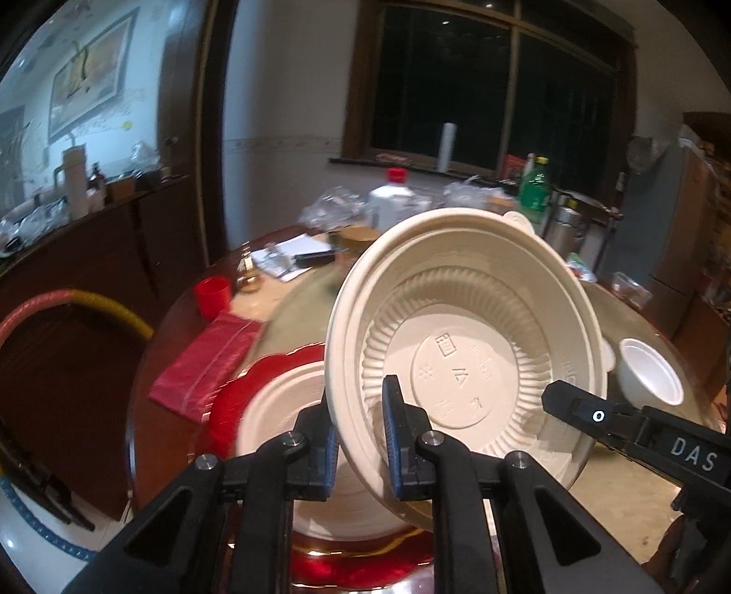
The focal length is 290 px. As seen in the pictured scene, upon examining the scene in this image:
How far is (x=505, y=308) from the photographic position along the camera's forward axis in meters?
0.146

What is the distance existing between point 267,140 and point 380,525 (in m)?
1.808

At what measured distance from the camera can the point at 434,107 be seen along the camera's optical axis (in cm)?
136.4

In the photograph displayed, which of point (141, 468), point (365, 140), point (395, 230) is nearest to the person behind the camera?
point (395, 230)

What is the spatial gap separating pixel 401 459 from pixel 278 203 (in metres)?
1.792

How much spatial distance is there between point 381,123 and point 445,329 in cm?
168.3

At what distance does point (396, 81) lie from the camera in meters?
1.316

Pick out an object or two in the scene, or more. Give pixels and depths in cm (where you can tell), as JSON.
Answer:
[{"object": "red scalloped plate", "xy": [361, 566]}, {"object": "red packet", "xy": [207, 362], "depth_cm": 28.9}, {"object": "red cup", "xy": [214, 295], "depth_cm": 37.2}, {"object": "large cream ribbed bowl", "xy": [467, 353], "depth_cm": 14.0}]

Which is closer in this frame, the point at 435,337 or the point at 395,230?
the point at 395,230

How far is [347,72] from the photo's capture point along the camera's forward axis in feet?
3.978

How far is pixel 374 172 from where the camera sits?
1.504m

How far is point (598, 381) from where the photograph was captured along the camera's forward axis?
0.350 ft

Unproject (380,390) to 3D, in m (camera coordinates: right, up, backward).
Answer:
(0.006, -0.040, -0.118)

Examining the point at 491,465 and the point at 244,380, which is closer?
the point at 491,465

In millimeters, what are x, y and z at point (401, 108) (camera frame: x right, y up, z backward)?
(210, 1105, -1403)

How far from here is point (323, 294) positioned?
46.5cm

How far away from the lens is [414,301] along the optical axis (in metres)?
0.143

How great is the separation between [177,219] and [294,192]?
2.382 feet
